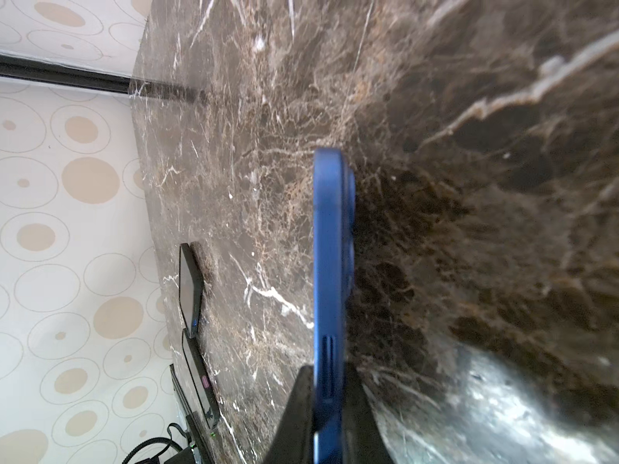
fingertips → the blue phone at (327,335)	4 cm
